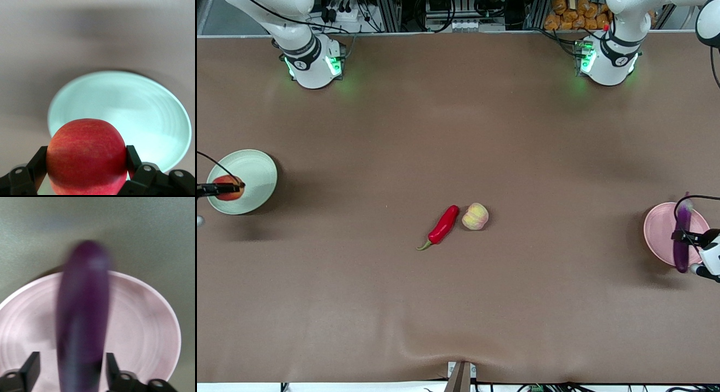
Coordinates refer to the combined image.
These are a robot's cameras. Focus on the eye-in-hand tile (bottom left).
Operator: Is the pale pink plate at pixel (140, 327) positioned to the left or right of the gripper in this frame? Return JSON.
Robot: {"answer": "right"}
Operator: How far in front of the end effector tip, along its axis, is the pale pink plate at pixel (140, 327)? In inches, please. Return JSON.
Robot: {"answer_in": 0.7}
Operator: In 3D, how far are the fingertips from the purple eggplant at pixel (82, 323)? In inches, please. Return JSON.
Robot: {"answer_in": 2.2}
